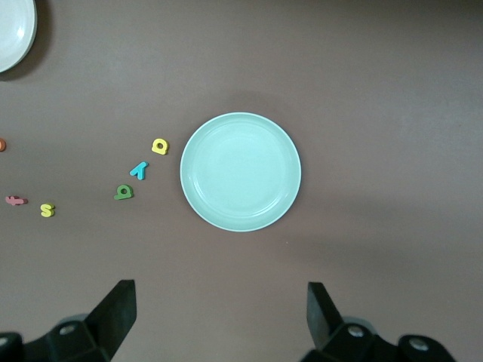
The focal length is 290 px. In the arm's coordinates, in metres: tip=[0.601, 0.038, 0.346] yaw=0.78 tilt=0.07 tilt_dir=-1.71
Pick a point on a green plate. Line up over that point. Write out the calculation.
Green plate: pixel (239, 170)
Going straight down, the gripper lands at: (246, 185)
Offset right in the image ≈ -0.012 m
Offset up in the image ≈ 0.025 m
Image right, in the arm's axes = (cos(yaw), sin(yaw)) = (cos(0.78), sin(0.78)) = (0.711, 0.703)
Image up, in the arm's axes = (-sin(yaw), cos(yaw)) = (-0.703, 0.711)
Move = offset right × image right + offset up × image up = -0.012 × (0.711, 0.703) + 0.025 × (-0.703, 0.711) = (-0.026, 0.009) m
Goal = tip + move = (0.601, 0.038) + (-0.026, 0.009) = (0.575, 0.047) m
Length of the move = √((-0.026)² + 0.009²) = 0.028 m
Already lined up (within 0.02 m)? 0.028 ≥ 0.02, so no
